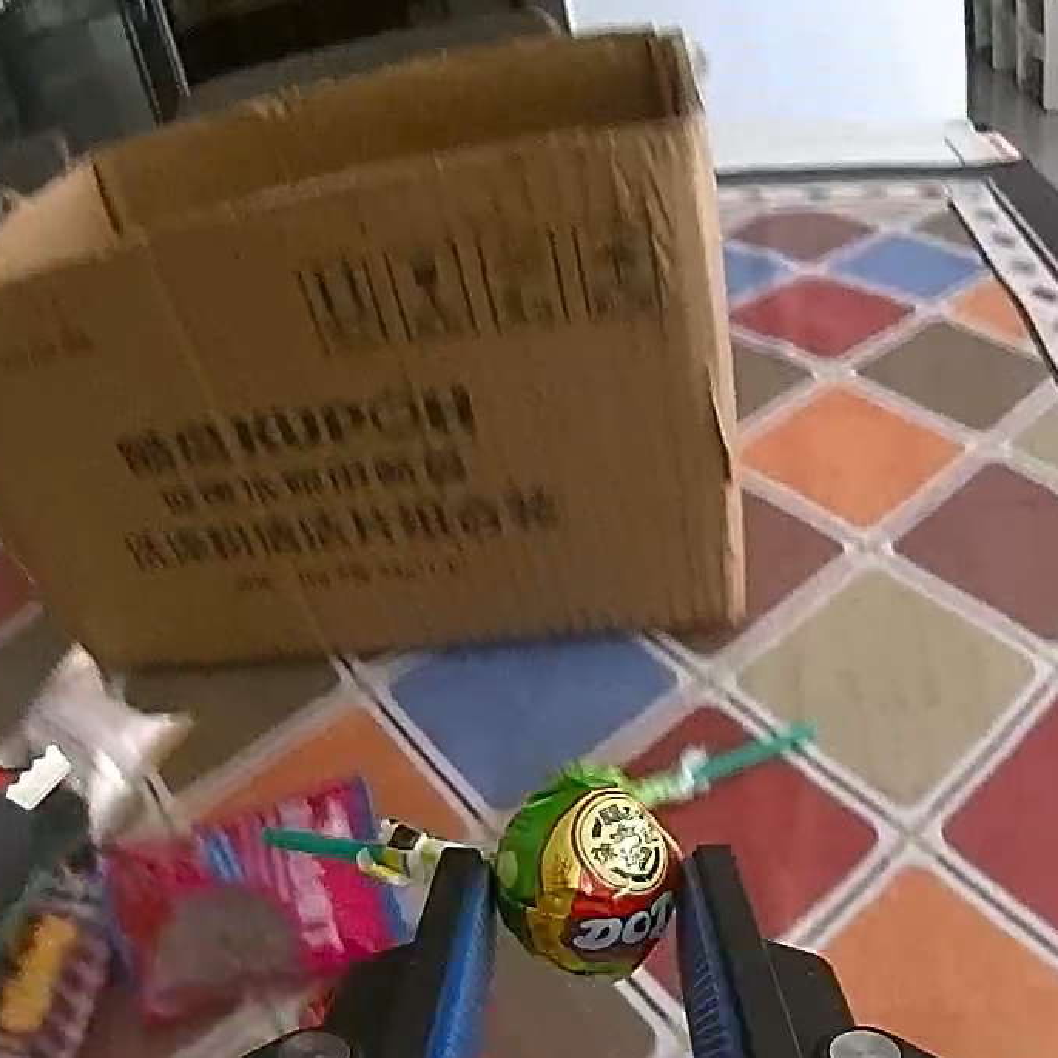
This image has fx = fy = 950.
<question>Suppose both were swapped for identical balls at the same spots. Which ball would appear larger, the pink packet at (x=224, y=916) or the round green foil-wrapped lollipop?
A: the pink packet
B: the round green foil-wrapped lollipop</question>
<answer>B: the round green foil-wrapped lollipop</answer>
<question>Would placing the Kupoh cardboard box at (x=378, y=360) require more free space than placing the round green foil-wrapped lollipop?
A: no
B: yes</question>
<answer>B: yes</answer>
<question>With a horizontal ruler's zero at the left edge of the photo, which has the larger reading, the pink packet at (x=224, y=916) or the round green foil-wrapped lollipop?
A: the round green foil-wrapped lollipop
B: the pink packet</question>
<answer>A: the round green foil-wrapped lollipop</answer>
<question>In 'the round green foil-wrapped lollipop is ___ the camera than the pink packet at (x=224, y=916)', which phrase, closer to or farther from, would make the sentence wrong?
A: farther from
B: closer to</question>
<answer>A: farther from</answer>
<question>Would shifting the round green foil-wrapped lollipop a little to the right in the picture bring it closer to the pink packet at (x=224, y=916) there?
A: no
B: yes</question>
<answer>A: no</answer>
